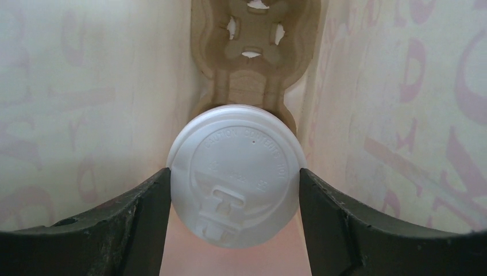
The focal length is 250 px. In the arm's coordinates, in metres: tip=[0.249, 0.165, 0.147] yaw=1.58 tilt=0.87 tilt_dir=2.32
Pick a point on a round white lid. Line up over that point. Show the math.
Round white lid: at (235, 159)
Spot straight below the gripper: (237, 173)
Gap right in the image ≈ -0.001 m
Gap up in the image ≈ 0.009 m
Image right, in the arm's axes = (cos(yaw), sin(yaw)) = (cos(1.58), sin(1.58)) = (-0.009, 1.000)
Image up, in the arm's axes = (-sin(yaw), cos(yaw)) = (-1.000, -0.009)
Move = gap right × image right + gap up × image up = -0.001 × (-0.009, 1.000) + 0.009 × (-1.000, -0.009) = (-0.009, -0.001) m
Goal = tip + move = (0.249, 0.165) + (-0.009, -0.001) = (0.240, 0.164) m
Length of the move = √((-0.009)² + (-0.001)²) = 0.009 m
Already lined up (within 0.02 m)? 0.009 < 0.02, so yes
